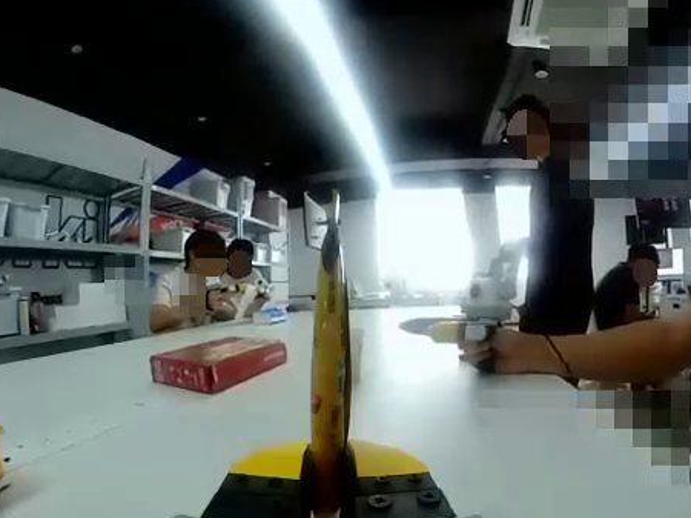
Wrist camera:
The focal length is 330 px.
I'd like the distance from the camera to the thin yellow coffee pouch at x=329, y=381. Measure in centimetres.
9.6 centimetres
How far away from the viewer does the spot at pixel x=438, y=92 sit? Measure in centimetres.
319.2 centimetres
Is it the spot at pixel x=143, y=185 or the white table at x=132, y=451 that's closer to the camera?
the white table at x=132, y=451
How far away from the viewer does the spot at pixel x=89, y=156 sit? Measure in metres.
2.264 metres
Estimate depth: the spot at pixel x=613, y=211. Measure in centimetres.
402.6 centimetres
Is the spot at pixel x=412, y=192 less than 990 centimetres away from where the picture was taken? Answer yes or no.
yes
